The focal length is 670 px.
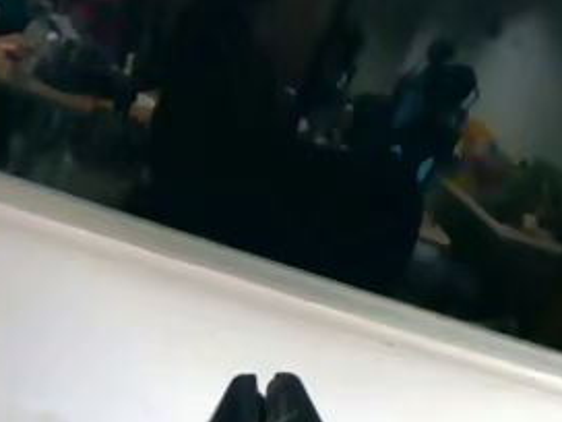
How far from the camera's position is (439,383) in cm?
70.4

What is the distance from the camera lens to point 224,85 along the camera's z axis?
23.65 inches

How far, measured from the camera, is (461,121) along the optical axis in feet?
2.090

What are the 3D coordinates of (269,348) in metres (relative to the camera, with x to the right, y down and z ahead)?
(-0.011, 0.135, 0.672)

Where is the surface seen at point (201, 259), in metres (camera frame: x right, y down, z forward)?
(-0.076, 0.045, 0.643)

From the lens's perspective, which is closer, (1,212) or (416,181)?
(1,212)

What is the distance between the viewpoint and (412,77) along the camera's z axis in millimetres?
617

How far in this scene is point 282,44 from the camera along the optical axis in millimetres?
595

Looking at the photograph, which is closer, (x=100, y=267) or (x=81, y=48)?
(x=81, y=48)

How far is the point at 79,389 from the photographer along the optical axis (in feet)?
2.193

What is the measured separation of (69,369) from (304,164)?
0.303 m

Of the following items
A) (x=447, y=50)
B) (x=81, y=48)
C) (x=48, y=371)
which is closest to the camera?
(x=81, y=48)

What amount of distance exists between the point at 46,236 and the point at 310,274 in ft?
0.833

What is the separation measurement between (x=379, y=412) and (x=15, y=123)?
0.458 m

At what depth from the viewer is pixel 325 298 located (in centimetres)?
66.9

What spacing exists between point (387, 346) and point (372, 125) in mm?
224

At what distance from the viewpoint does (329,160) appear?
2.085 ft

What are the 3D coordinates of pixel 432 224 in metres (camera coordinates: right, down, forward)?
(0.150, 0.013, 0.669)

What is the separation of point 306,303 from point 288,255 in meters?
0.050

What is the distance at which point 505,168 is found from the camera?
65.7cm

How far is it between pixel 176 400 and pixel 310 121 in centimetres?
30.9

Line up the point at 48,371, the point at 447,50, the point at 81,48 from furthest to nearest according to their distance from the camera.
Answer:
the point at 48,371, the point at 447,50, the point at 81,48

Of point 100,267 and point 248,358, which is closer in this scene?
point 100,267
